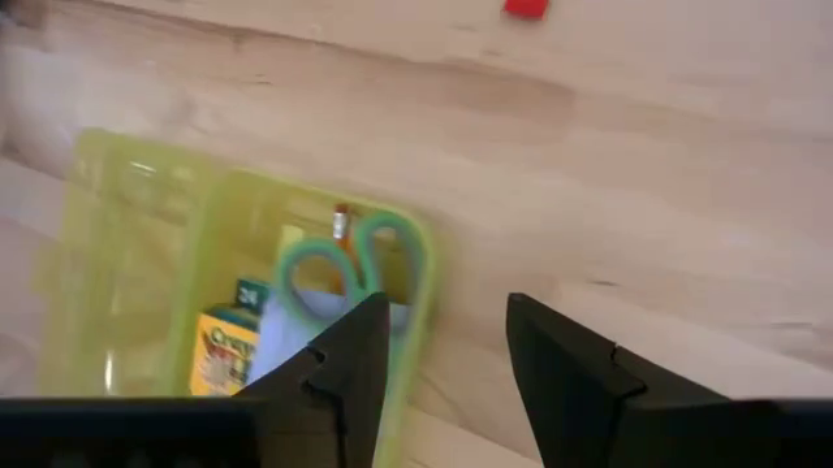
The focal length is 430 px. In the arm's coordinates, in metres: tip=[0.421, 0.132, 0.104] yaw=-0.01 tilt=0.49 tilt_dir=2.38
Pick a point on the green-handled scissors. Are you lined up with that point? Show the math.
Green-handled scissors: pixel (346, 265)
Where the gripper would land: (517, 268)
Gap right in the picture ≈ -0.090 m
Gap up in the picture ≈ -0.001 m
Picture right, in the arm's axes = (cos(yaw), sin(yaw)) = (cos(-0.01), sin(-0.01)) = (1.000, -0.010)
Picture up, in the arm's axes = (-sin(yaw), cos(yaw)) = (0.010, 1.000)
Move = gap right × picture right + gap up × picture up = -0.090 × (1.000, -0.010) + (-0.001) × (0.010, 1.000) = (-0.090, 0.000) m
Target = tip + move = (0.421, 0.132) + (-0.090, 0.000) = (0.331, 0.132) m
Length of the move = √((-0.090)² + 0.000²) = 0.090 m
Lined up (within 0.02 m)? 0.090 ≥ 0.02, so no
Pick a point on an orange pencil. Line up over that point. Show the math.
Orange pencil: pixel (341, 224)
Where the gripper would land: (517, 268)
Gap right in the picture ≈ -0.095 m
Gap up in the picture ≈ 0.022 m
Picture right, in the arm's axes = (cos(yaw), sin(yaw)) = (cos(-0.01), sin(-0.01)) = (1.000, -0.010)
Picture up, in the arm's axes = (-sin(yaw), cos(yaw)) = (0.010, 1.000)
Move = gap right × picture right + gap up × picture up = -0.095 × (1.000, -0.010) + 0.022 × (0.010, 1.000) = (-0.095, 0.023) m
Target = tip + move = (0.421, 0.132) + (-0.095, 0.023) = (0.326, 0.155) m
Length of the move = √((-0.095)² + 0.023²) = 0.098 m
Already lined up (within 0.02 m)? 0.098 ≥ 0.02, so no
